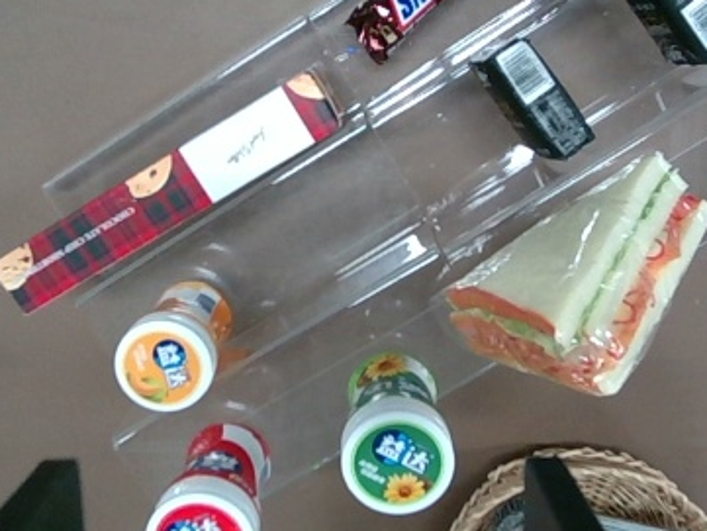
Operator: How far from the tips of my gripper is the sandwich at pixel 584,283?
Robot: Roughly 21.4 centimeters.
